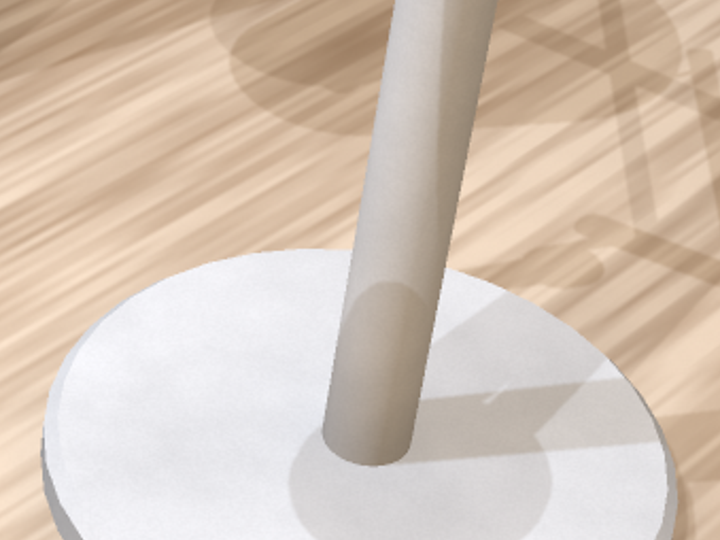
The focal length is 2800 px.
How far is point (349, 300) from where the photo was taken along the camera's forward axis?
23.88 inches

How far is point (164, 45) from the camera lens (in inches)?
30.53

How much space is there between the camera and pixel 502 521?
618mm

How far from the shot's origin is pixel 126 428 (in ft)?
2.053

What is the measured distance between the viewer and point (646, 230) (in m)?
0.738

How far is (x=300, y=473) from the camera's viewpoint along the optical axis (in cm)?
62.2

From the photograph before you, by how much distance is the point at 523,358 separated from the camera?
665mm
